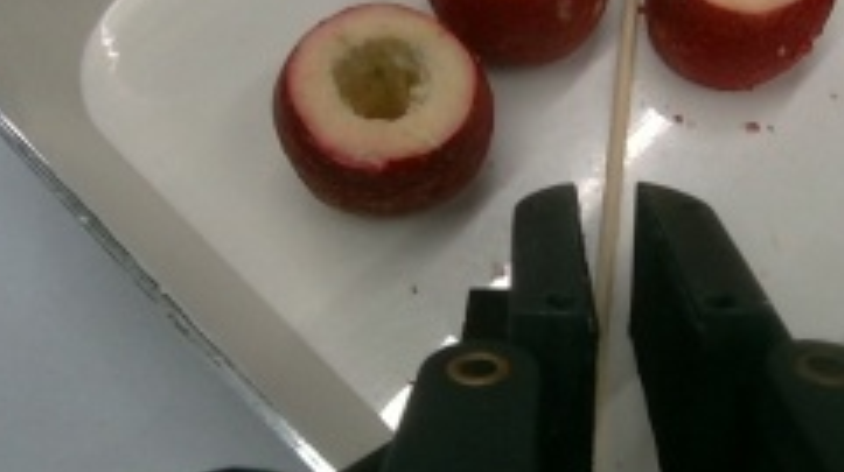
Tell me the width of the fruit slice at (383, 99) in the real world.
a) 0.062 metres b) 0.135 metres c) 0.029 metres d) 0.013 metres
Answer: c) 0.029 metres
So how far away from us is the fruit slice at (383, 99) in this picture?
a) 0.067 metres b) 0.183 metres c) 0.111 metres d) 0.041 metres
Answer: c) 0.111 metres
